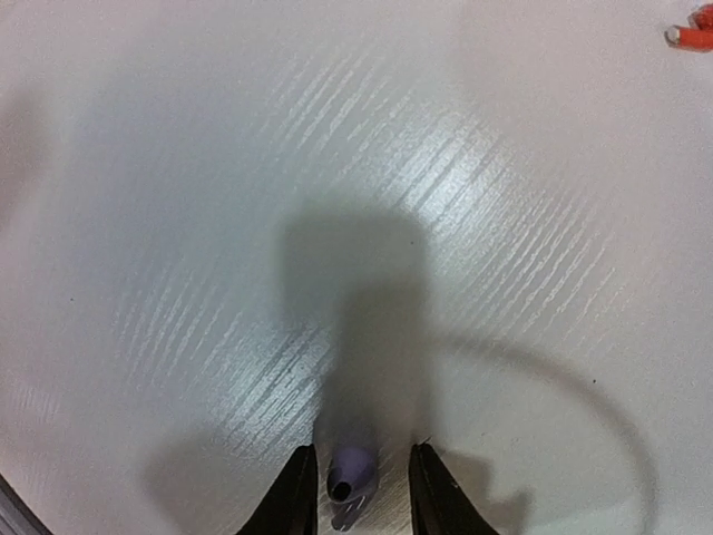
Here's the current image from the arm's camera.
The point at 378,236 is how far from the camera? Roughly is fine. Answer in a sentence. The distance between the lens and the point at 378,236 is 9 cm.
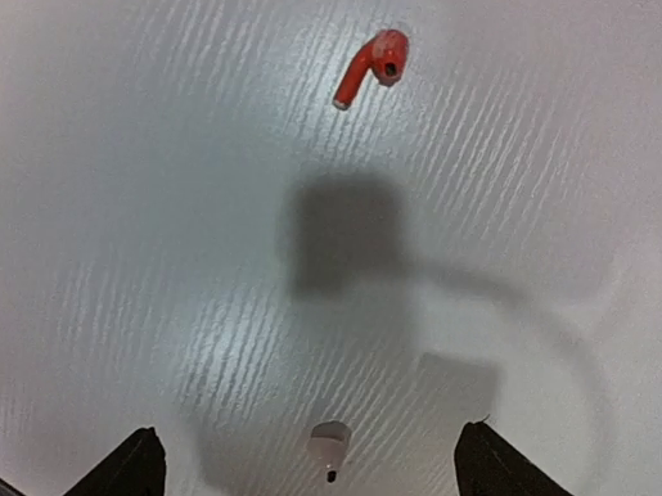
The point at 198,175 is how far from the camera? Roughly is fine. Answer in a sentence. The distance between the lens and the point at 198,175 is 15 cm.
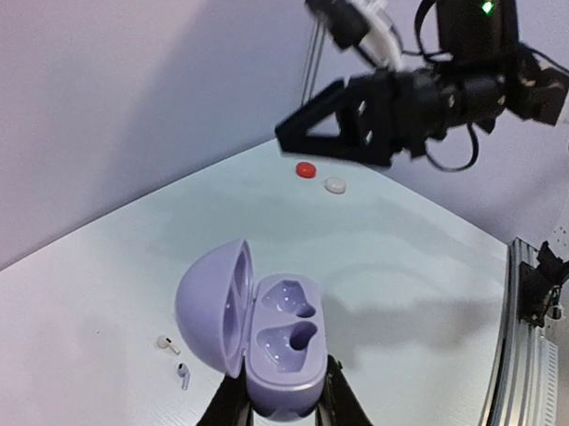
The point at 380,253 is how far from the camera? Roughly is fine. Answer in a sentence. The distance between the lens and the point at 380,253 is 58 cm.
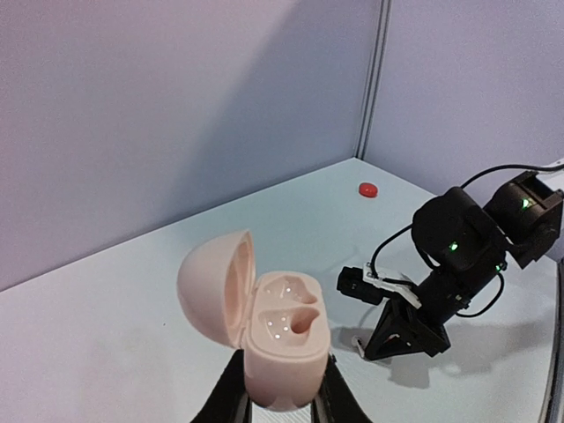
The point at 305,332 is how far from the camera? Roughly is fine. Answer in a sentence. The distance between the lens and the point at 305,332 is 7 cm.
